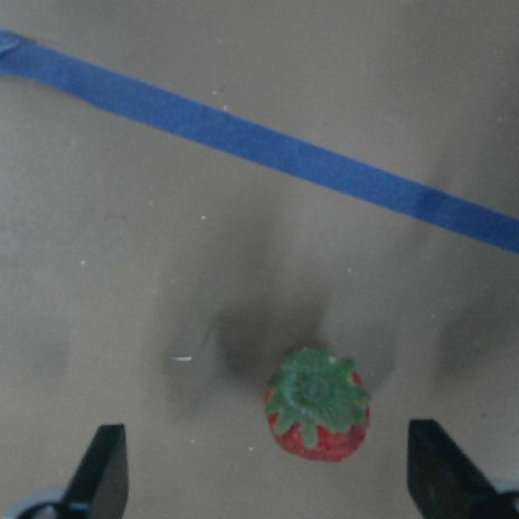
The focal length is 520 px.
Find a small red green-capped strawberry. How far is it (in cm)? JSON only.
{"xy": [317, 396], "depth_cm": 15.7}
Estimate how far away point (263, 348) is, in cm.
16.6
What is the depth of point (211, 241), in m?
0.152
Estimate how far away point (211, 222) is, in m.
0.150
